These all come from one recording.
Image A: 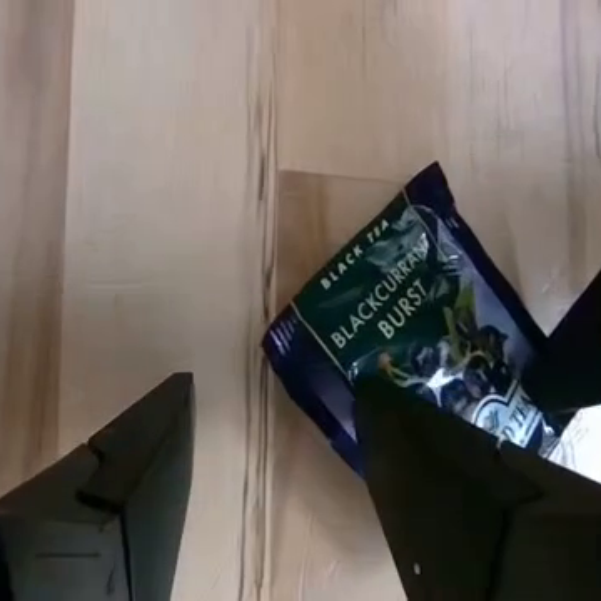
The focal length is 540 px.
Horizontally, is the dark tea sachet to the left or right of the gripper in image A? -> right
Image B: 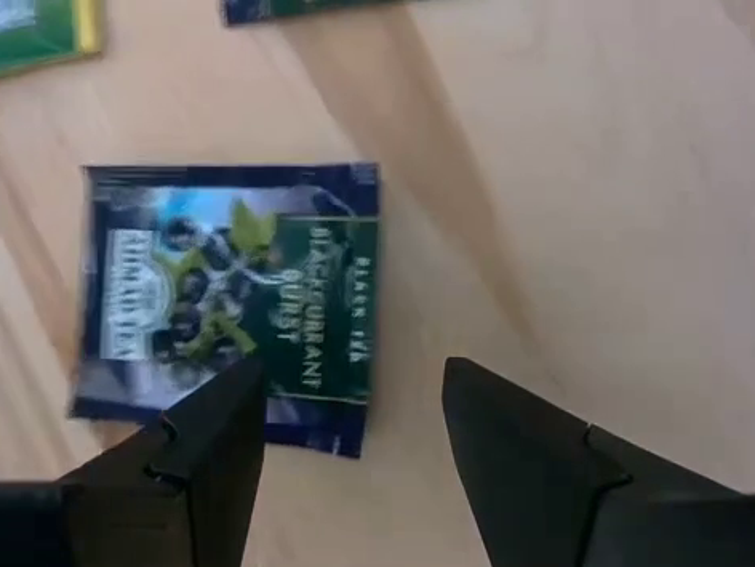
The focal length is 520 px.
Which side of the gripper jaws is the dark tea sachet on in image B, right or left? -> left
